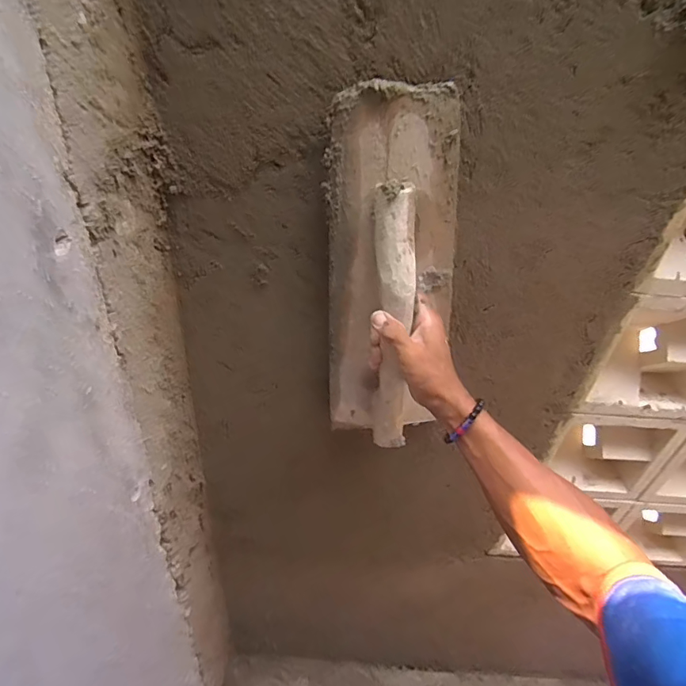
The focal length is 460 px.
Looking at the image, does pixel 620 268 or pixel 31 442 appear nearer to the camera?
pixel 31 442

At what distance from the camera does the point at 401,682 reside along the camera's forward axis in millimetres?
1205

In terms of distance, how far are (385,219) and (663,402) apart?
0.504 metres

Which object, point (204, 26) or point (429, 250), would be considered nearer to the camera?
point (204, 26)

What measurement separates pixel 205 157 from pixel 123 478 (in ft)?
1.134

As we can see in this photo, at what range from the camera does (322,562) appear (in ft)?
3.098

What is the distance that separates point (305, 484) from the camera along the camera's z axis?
77.5 centimetres

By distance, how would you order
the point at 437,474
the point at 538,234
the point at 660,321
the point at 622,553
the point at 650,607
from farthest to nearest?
the point at 437,474 > the point at 660,321 > the point at 538,234 > the point at 622,553 > the point at 650,607

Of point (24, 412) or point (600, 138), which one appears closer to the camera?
point (24, 412)

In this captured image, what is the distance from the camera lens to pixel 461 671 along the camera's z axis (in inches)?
48.02

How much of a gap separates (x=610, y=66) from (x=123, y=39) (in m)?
0.410

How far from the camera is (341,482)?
781mm

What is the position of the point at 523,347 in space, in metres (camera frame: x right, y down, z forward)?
(0.230, 0.003, 0.588)

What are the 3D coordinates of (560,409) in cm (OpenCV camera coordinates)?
(30.7, 9.2, 65.4)

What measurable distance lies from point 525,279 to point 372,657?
113.2 cm

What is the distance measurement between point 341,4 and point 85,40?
7.75 inches

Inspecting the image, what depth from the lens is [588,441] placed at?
30.18 inches

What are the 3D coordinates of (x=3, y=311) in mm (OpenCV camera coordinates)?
(-223, -22, 302)

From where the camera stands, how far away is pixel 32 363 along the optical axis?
339 millimetres

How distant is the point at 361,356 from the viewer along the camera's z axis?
1.855 ft

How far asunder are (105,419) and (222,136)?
11.53 inches

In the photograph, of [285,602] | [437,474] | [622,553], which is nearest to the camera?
[622,553]

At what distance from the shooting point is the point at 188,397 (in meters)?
0.632
